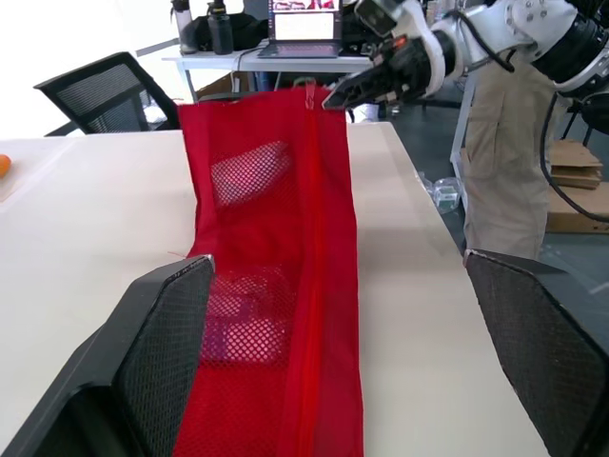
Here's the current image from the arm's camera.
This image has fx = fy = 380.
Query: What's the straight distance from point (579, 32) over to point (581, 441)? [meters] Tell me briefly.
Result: Approximately 0.394 m.
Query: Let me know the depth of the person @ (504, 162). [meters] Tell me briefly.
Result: The person @ (504, 162) sits about 0.830 m away.
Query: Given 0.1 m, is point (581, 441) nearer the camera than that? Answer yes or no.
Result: yes
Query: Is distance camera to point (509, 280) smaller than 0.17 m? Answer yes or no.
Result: yes
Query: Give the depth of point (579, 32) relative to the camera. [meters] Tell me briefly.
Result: Maybe 0.329 m.
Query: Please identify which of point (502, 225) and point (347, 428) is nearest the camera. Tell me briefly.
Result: That's point (347, 428).
